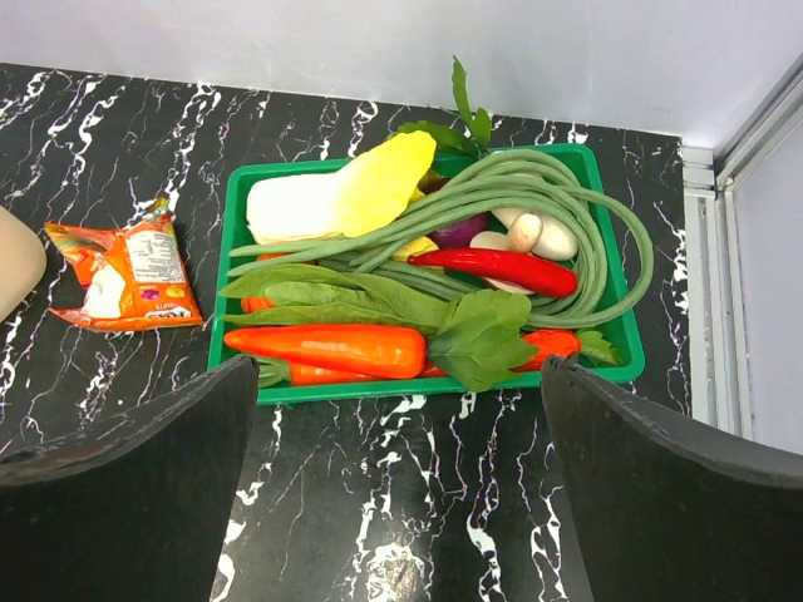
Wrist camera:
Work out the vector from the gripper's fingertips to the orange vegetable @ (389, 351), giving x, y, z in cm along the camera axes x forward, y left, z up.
25.5, 1.2, -1.8

